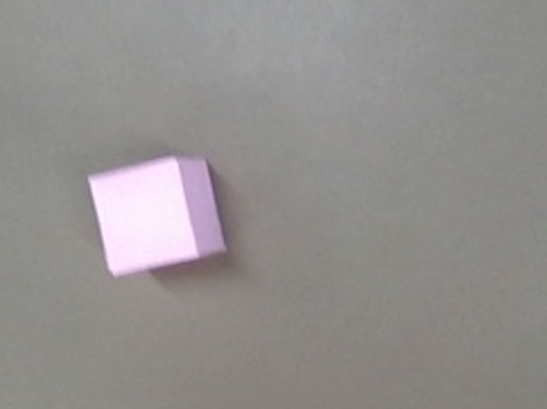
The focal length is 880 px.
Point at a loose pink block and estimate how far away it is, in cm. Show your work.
Pixel: (157, 215)
Edge pixels: (100, 227), (214, 201)
Apparent span = √((214 - 100)² + (227 - 201)²) = 117 px
Actual span ≈ 7.5 cm
Distance = focal length · actual span / apparent span = 880 · 7.5 / 117 = 56.4 cm
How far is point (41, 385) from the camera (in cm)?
63.2
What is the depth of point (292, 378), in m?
0.592
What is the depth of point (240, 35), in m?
0.586
